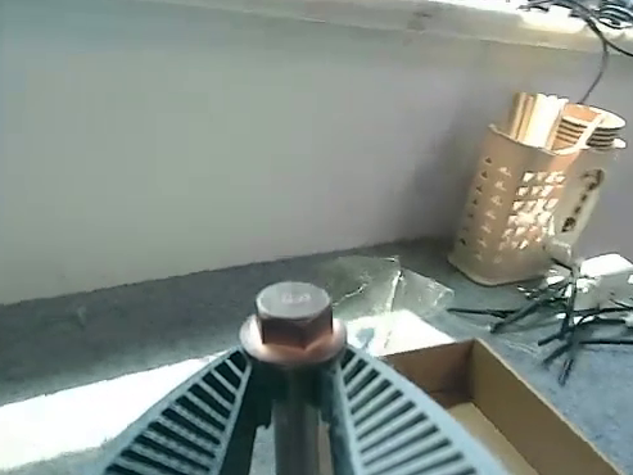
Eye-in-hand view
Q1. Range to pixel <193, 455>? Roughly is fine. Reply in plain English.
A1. Pixel <193, 455> has a depth from the camera of 9cm.

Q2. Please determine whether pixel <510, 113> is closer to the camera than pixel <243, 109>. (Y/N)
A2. N

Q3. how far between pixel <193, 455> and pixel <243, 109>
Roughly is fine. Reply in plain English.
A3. The distance from pixel <193, 455> to pixel <243, 109> is 45cm.

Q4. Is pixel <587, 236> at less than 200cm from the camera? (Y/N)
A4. Y

